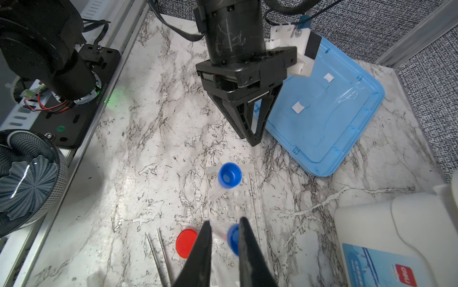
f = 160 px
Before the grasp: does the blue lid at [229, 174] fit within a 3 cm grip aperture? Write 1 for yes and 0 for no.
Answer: 1
